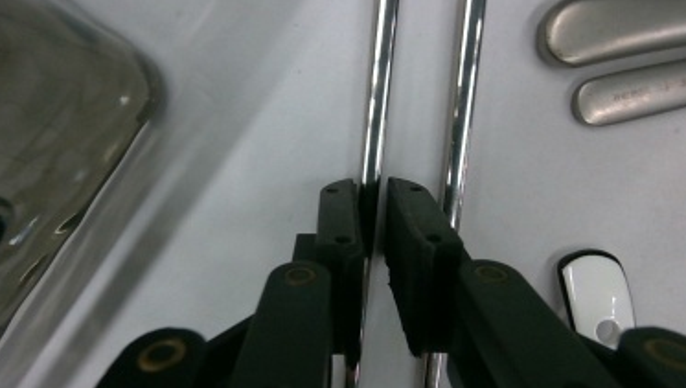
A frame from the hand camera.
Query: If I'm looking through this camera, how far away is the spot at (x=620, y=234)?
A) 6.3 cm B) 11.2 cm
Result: B
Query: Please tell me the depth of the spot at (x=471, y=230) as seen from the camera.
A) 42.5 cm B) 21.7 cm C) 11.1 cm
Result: C
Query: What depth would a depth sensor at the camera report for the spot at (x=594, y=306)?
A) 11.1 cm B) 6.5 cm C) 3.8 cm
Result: A
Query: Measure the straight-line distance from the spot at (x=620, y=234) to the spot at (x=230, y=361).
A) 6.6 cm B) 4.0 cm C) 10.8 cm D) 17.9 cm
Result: C
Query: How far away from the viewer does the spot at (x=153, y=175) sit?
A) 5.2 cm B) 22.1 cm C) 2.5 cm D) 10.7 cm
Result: D
